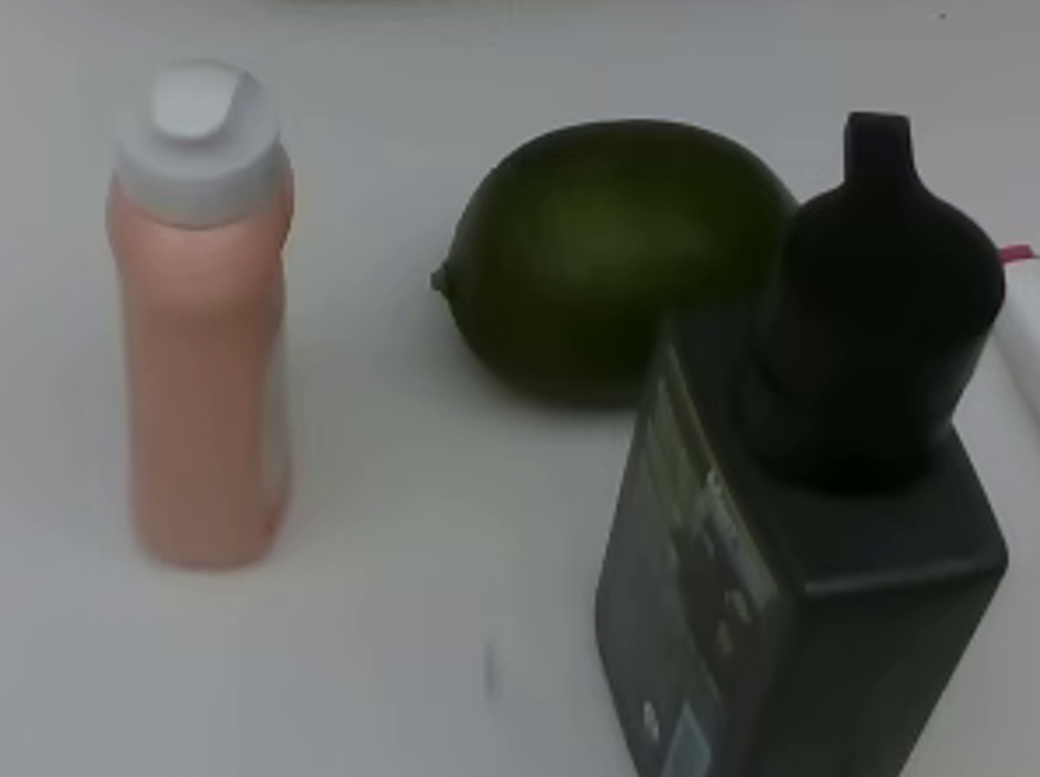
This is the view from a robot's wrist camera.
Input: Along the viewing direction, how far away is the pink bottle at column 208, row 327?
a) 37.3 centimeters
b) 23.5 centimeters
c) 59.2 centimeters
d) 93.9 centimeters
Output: a)
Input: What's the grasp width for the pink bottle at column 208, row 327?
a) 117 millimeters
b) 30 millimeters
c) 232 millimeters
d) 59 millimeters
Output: b)
